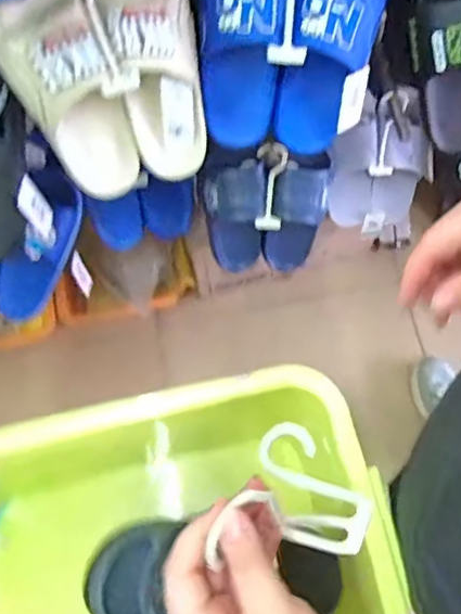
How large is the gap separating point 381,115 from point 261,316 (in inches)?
23.95

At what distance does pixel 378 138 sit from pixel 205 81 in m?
0.386

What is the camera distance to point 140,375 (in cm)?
161.3

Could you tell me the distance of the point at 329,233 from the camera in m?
1.380

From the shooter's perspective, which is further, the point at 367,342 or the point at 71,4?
the point at 367,342

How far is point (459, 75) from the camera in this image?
702mm

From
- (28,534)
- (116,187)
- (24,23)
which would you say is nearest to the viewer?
(24,23)

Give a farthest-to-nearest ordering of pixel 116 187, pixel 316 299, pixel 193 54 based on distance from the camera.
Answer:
pixel 316 299
pixel 116 187
pixel 193 54

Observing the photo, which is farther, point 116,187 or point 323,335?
point 323,335

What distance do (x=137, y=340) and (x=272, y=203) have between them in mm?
715

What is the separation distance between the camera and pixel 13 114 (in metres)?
0.694

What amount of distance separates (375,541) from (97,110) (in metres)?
0.557

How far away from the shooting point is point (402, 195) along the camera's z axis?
106.3 cm

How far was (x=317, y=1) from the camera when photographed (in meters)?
0.632

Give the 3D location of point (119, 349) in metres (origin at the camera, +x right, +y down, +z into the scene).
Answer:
(-0.273, 0.101, 1.573)

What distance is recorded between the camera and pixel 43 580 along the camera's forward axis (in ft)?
2.969

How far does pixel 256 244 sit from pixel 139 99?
403 millimetres

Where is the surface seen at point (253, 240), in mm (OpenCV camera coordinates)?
(40, -117, 1043)

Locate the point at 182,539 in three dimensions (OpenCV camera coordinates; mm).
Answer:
(-25, 128, 359)

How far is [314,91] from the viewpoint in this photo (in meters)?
0.696

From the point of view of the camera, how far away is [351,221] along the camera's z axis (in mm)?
1106

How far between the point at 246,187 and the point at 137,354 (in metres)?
0.727

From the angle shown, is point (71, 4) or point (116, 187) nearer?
point (71, 4)
